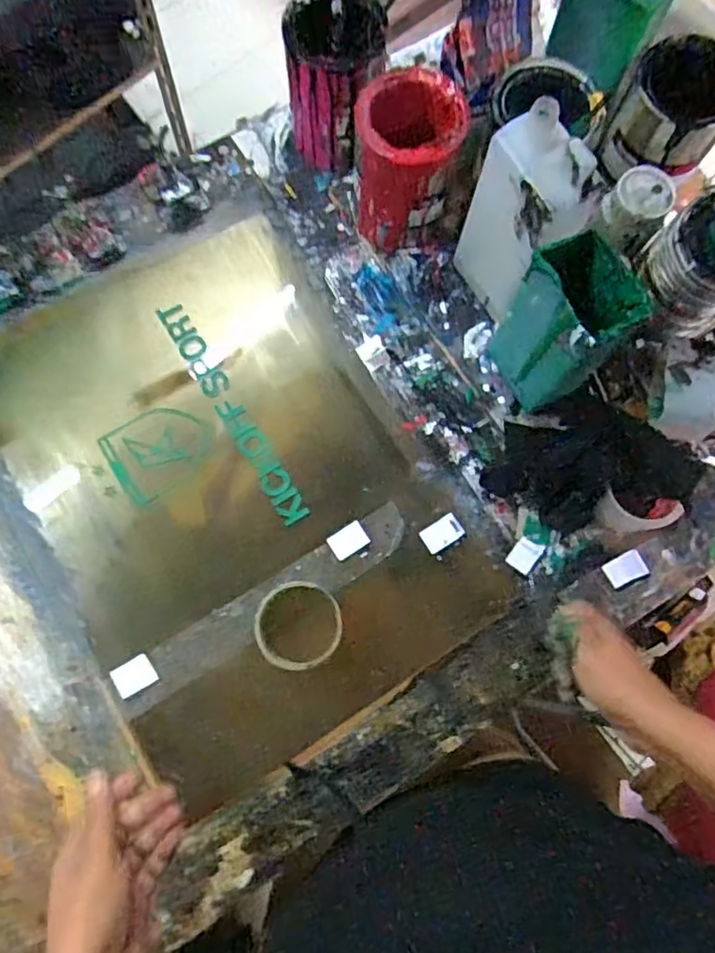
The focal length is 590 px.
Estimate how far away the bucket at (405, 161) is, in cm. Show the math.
Endpoints: (386, 71), (393, 252)
True size: about 19.4 cm
Size in pixels = sqrt((393 - 386)^2 + (252 - 71)^2) = 181 px
Distance from the camera = focal length * true size / size in pixels = 590 * 19.4 / 181 = 63.2 cm
